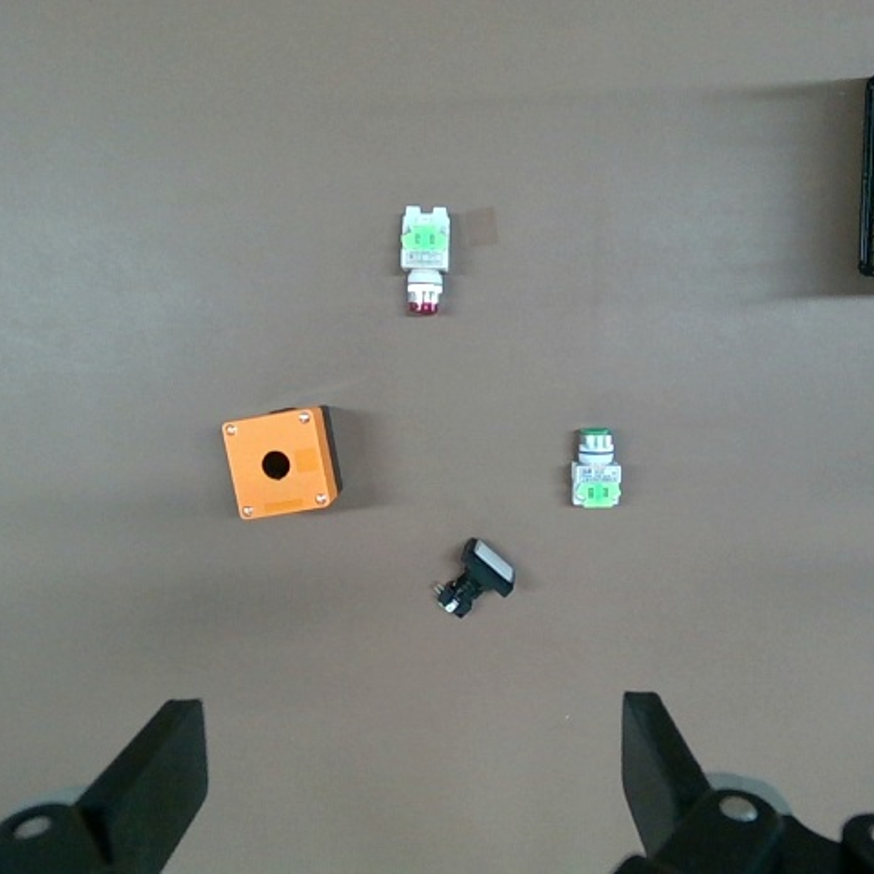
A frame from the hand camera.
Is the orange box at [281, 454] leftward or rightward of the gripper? Left
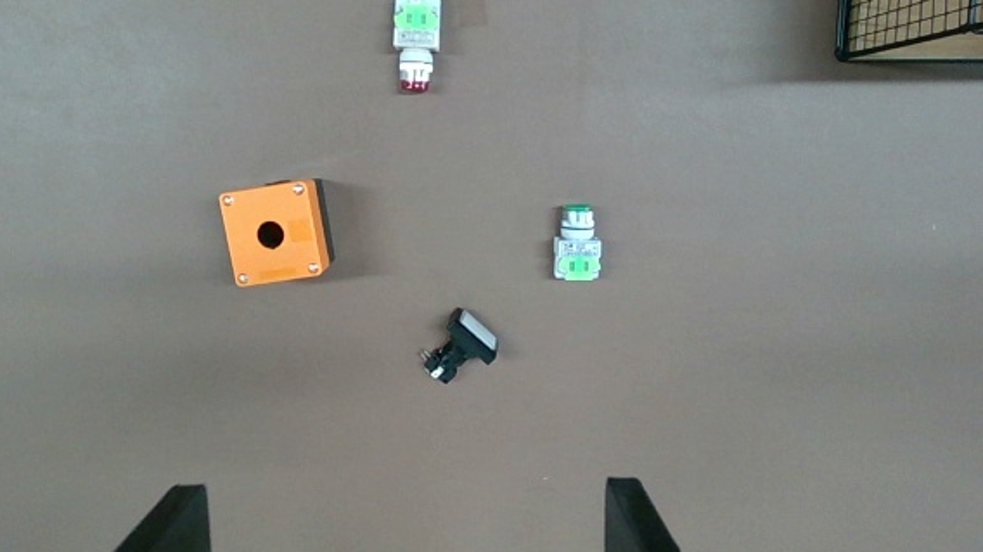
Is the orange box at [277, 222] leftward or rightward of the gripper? Left
